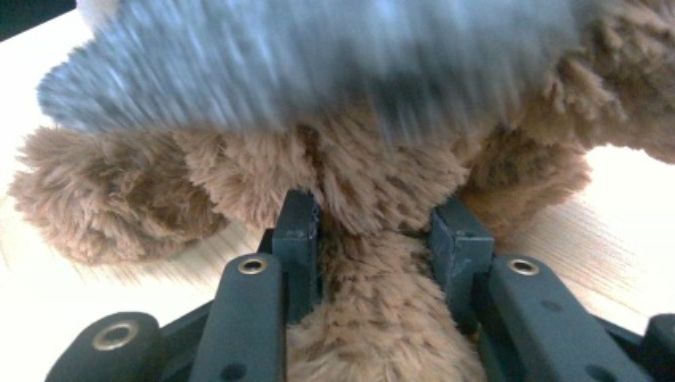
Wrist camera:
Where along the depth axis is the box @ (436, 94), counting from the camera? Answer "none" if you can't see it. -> none
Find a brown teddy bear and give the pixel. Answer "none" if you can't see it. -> (239, 171)
